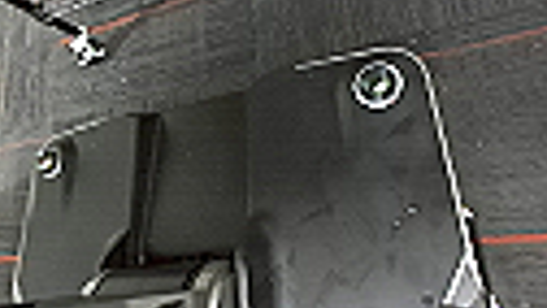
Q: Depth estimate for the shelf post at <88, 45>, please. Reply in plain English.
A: Seen from the camera, the shelf post at <88, 45> lies at a depth of 93.4 centimetres.
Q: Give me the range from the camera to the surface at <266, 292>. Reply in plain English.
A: The z-distance from the camera to the surface at <266, 292> is 43.7 centimetres.
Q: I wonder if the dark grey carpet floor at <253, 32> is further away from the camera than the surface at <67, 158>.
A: Yes
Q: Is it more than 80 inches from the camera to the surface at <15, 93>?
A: No
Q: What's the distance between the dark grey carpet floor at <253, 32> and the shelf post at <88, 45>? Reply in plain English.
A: The distance separating the dark grey carpet floor at <253, 32> and the shelf post at <88, 45> is roughly 43.9 centimetres.
